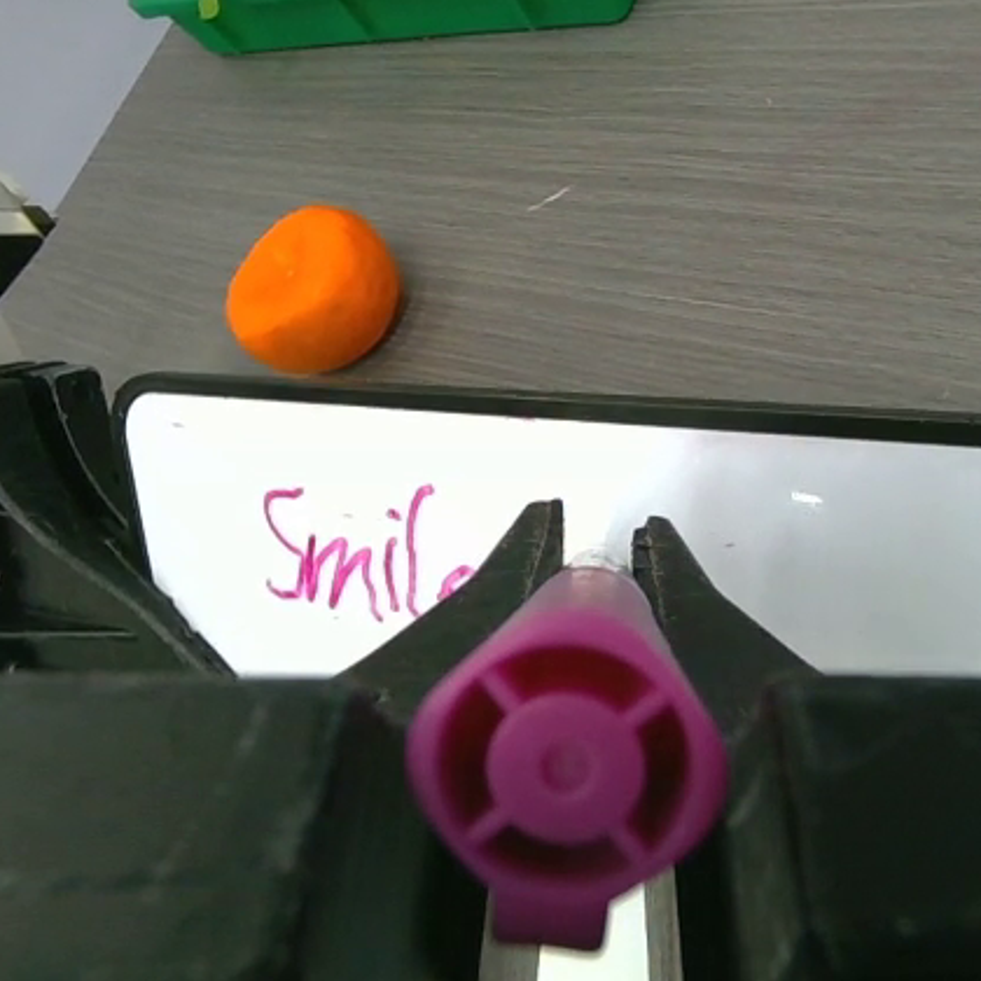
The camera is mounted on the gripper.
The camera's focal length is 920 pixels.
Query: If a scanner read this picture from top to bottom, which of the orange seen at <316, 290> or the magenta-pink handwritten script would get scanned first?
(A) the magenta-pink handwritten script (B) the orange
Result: B
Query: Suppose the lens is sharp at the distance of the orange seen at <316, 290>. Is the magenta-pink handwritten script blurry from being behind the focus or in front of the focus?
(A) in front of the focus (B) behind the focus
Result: A
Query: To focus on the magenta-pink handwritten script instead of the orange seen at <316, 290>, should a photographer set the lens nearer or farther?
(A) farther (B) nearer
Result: B
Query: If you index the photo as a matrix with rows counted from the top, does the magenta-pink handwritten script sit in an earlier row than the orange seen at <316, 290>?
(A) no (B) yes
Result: A
